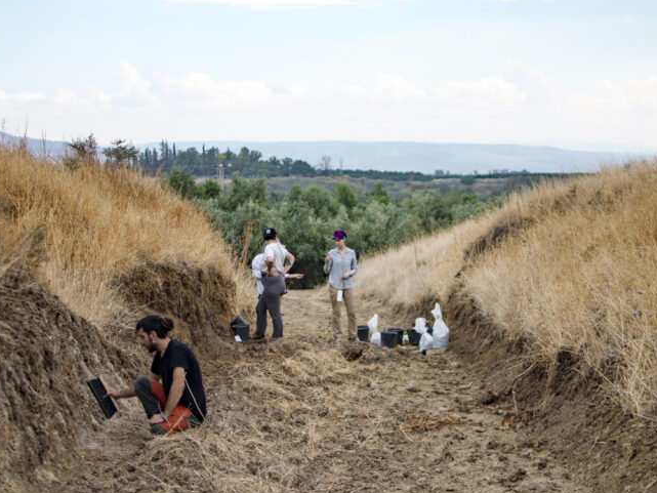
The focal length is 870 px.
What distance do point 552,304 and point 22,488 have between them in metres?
7.32

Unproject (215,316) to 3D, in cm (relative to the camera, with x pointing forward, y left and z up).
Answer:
(1426, 185, -114)

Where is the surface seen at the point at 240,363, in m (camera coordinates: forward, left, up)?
(12.18, 1.23, -1.64)

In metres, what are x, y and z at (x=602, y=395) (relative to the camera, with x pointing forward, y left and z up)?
(8.77, -2.77, -1.50)

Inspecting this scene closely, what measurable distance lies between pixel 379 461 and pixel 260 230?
110ft

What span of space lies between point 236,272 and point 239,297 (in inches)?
37.4

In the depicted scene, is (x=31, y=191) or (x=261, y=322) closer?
(x=31, y=191)

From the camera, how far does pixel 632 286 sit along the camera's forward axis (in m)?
10.2

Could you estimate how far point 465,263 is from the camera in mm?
20651

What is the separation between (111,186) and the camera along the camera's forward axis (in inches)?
600

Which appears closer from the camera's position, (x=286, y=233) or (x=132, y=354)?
(x=132, y=354)

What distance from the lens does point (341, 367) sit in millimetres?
12759

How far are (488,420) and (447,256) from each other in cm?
1346

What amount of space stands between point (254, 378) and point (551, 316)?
3.88m

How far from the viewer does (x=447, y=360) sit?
1442cm

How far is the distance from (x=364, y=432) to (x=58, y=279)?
372 centimetres

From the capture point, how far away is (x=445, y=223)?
155 ft

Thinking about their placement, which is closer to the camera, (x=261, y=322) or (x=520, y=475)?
(x=520, y=475)

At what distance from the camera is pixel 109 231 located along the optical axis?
1184cm

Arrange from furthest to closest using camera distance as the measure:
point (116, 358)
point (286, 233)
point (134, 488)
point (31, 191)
point (286, 233) > point (31, 191) > point (116, 358) > point (134, 488)

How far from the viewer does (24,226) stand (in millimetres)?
9392

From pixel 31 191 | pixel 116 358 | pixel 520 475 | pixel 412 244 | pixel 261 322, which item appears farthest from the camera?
pixel 412 244

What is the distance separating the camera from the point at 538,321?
1154 centimetres
